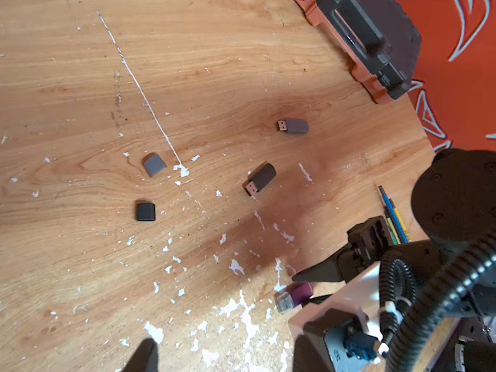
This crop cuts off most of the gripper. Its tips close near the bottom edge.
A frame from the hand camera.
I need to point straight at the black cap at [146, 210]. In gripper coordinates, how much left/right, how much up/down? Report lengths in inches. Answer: To center the black cap at [146, 210] on the tool axis, the gripper moves 2.8 inches to the left and 2.4 inches down.
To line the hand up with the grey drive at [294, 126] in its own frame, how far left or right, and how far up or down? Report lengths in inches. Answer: Move the gripper 3.6 inches to the right and 1.5 inches down.
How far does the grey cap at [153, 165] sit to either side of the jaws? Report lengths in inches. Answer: 2.7 inches to the left, approximately.
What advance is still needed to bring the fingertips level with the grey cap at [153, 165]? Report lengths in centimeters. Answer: Still 20.6 centimeters.
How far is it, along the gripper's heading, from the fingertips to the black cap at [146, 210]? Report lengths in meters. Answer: About 0.172 meters.
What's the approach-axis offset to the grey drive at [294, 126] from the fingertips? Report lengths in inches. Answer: It's 13.1 inches.
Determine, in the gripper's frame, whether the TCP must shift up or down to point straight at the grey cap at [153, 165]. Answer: For pointing at the grey cap at [153, 165], the required vertical shift in the gripper's frame is down.
